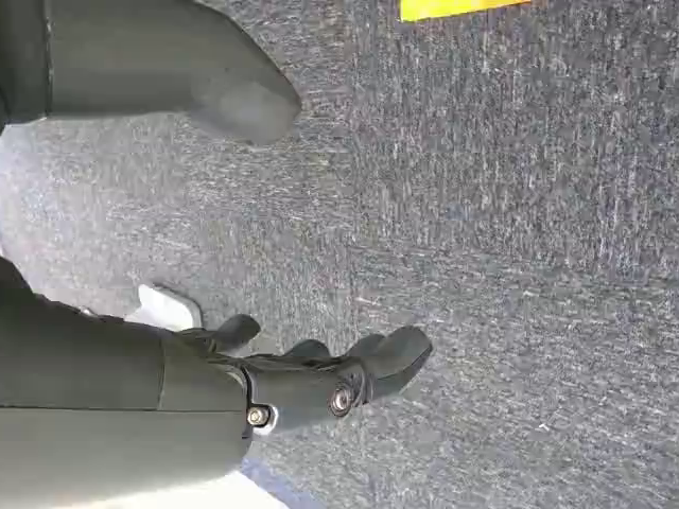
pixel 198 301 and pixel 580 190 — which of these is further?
pixel 198 301

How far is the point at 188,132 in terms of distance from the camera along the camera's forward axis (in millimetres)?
965

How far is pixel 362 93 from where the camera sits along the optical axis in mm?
674

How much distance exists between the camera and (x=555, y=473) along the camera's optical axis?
2.217 feet

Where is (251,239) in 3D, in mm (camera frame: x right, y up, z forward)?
(-181, 32, 933)

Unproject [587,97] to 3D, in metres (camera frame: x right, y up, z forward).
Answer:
(0.263, 0.168, 0.511)

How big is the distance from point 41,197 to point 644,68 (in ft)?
6.029

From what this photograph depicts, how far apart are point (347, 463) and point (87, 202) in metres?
1.099

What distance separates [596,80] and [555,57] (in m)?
0.049

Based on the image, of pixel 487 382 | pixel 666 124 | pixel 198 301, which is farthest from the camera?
pixel 198 301

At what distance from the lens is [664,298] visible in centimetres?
52.6

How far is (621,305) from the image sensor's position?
1.821 feet

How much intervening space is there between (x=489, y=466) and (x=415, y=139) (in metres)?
0.522

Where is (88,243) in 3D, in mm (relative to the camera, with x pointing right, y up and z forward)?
(-849, 38, 1483)

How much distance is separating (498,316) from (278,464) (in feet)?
2.486

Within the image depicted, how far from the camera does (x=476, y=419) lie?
729 mm

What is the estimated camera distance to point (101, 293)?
5.050 ft

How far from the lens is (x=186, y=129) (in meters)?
0.965

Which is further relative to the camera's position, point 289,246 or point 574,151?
point 289,246

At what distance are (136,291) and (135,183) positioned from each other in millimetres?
360

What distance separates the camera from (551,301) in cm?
60.2

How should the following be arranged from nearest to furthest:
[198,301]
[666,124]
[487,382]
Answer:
1. [666,124]
2. [487,382]
3. [198,301]
